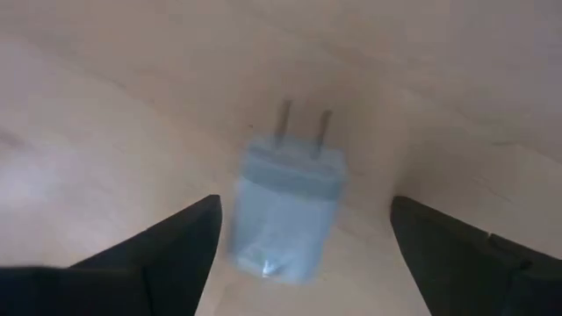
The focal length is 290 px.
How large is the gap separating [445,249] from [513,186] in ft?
0.15

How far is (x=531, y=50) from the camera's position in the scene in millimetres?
85

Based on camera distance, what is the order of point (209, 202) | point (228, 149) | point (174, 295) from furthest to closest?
point (228, 149), point (209, 202), point (174, 295)

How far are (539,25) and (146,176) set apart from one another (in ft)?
0.49

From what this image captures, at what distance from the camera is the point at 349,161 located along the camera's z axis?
4.22 inches

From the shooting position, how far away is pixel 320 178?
0.09m

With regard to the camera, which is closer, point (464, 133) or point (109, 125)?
point (464, 133)

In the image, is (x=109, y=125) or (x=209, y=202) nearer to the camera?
(x=209, y=202)

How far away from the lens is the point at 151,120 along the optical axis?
0.12 metres

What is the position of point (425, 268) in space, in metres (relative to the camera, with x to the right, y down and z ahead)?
(0.045, 0.034, 0.087)

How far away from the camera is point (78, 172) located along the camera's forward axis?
0.14 m

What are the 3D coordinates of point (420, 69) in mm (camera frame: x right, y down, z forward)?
(46, -28, 92)

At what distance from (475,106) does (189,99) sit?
0.333 ft

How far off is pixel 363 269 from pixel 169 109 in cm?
10.6

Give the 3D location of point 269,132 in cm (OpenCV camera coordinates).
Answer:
(-0.4, -0.9, 10.9)

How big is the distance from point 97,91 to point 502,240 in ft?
0.48

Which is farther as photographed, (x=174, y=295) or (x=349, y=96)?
(x=349, y=96)

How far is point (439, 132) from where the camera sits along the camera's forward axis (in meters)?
0.10

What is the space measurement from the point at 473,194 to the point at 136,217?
0.14 m

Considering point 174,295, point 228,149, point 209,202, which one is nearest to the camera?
point 174,295

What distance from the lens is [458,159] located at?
0.10m

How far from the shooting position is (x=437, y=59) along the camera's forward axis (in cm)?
9.0

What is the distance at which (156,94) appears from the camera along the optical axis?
0.11 metres
